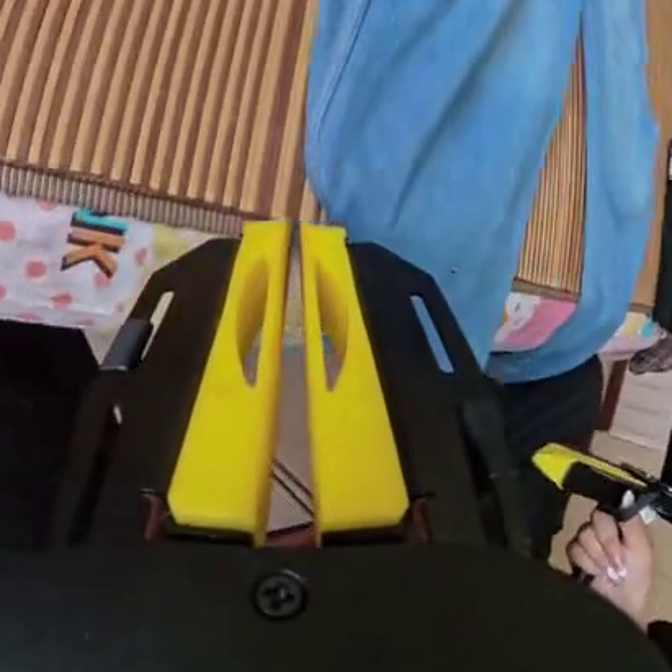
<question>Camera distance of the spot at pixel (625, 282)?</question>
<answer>Seen from the camera, the spot at pixel (625, 282) lies at a depth of 54 centimeters.</answer>
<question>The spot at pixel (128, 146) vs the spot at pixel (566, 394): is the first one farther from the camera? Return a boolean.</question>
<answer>false</answer>
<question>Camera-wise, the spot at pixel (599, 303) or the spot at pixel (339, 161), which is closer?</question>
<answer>Measured from the camera, the closer of the spot at pixel (599, 303) and the spot at pixel (339, 161) is the spot at pixel (339, 161).</answer>
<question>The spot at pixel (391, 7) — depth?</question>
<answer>From the lens, the spot at pixel (391, 7) is about 23 centimeters away.</answer>
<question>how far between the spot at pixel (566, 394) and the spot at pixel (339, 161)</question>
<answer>The spot at pixel (566, 394) and the spot at pixel (339, 161) sit about 55 centimeters from each other.</answer>
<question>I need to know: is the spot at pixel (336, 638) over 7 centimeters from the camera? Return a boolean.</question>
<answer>false</answer>
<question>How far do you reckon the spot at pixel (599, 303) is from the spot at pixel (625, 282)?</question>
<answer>The spot at pixel (625, 282) lies at a distance from the spot at pixel (599, 303) of about 7 centimeters.</answer>
